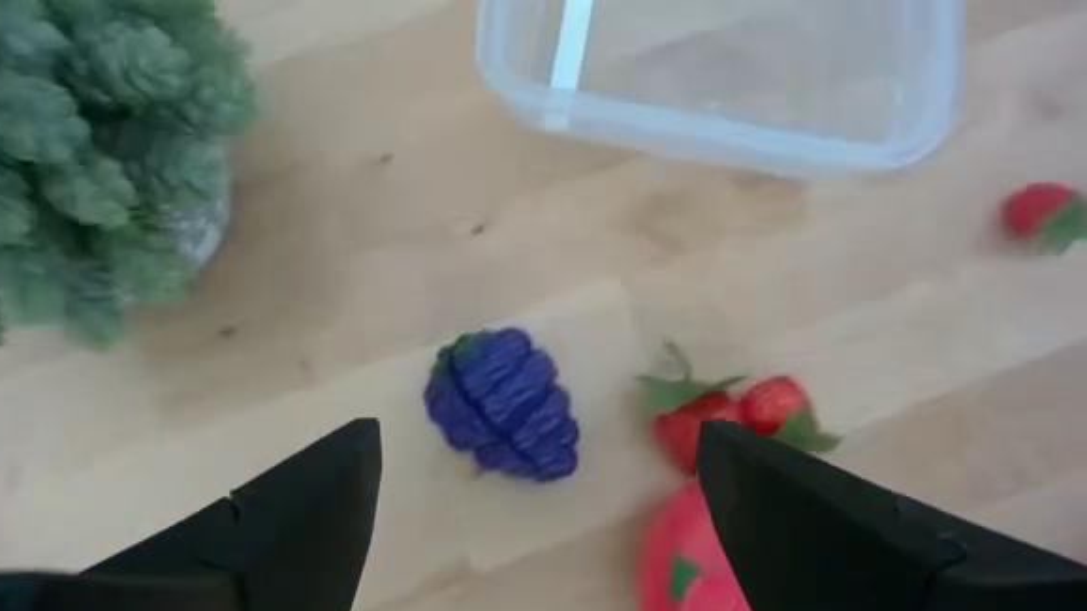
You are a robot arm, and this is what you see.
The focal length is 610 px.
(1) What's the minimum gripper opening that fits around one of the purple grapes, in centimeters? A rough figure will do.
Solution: around 5 cm
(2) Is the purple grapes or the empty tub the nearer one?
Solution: the purple grapes
